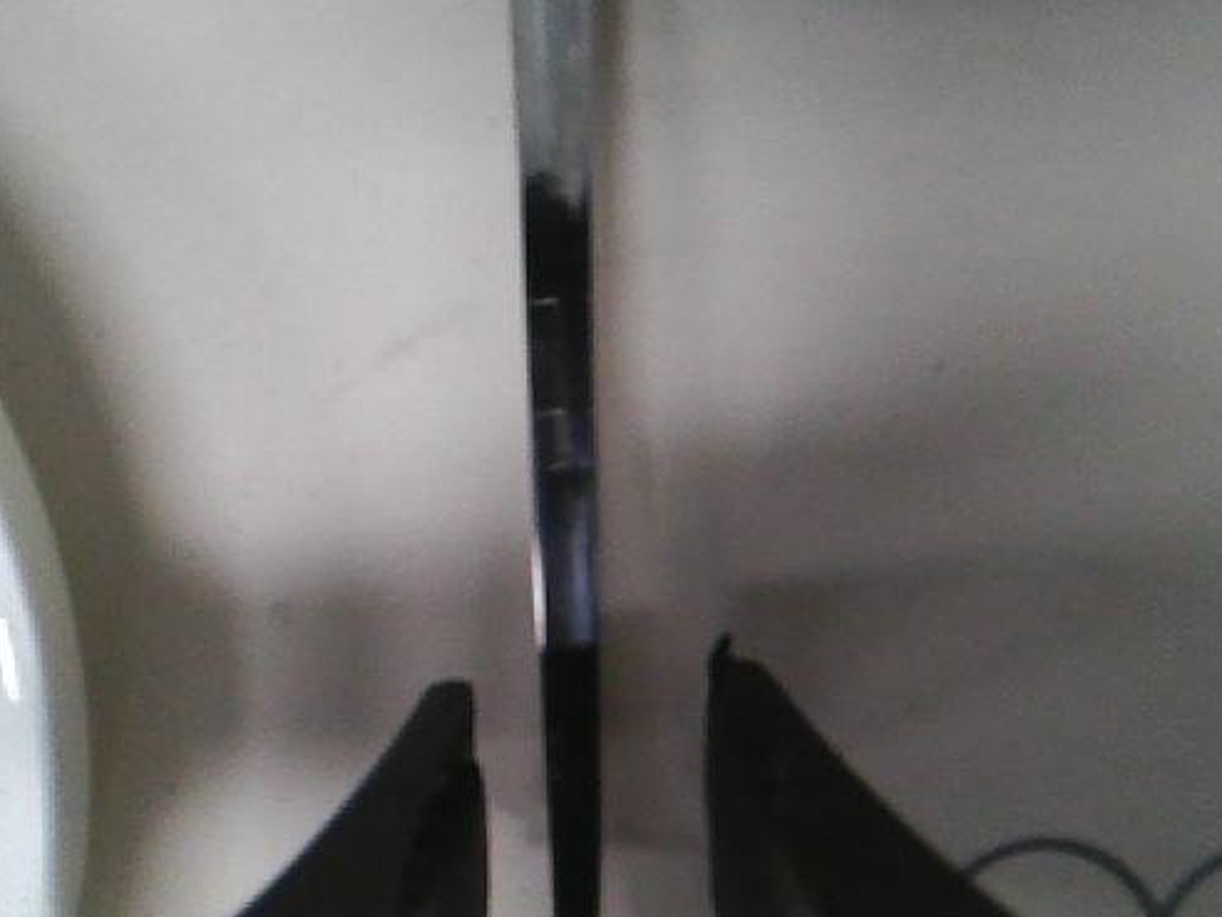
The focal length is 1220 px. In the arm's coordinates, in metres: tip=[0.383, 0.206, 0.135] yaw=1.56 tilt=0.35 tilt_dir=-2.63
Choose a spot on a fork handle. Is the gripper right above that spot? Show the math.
Fork handle: pixel (562, 460)
Where the gripper would land: (627, 719)
Offset right in the image ≈ -0.006 m
Offset up in the image ≈ 0.027 m
Image right, in the arm's axes = (cos(yaw), sin(yaw)) = (cos(1.56), sin(1.56)) = (0.011, 1.000)
Image up, in the arm's axes = (-sin(yaw), cos(yaw)) = (-1.000, 0.011)
Move = offset right × image right + offset up × image up = -0.006 × (0.011, 1.000) + 0.027 × (-1.000, 0.011) = (-0.027, -0.006) m
Target = tip + move = (0.383, 0.206) + (-0.027, -0.006) = (0.356, 0.200) m
Length of the move = √((-0.027)² + (-0.006)²) = 0.028 m
Lined up (within 0.02 m)? 0.028 ≥ 0.02, so no
